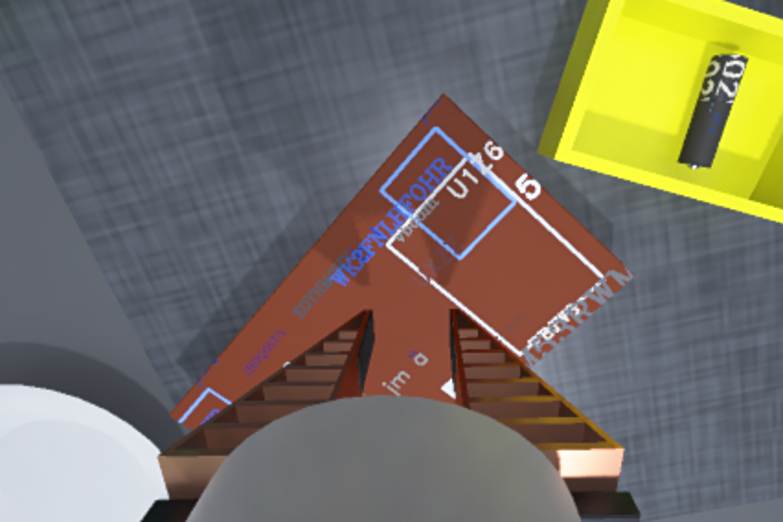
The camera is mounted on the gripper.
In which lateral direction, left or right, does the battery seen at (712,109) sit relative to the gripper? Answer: right
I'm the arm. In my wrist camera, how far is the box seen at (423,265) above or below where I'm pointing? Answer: 1.9 cm up
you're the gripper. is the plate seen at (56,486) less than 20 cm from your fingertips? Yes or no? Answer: no
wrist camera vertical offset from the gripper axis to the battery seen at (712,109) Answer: 9.2 cm up
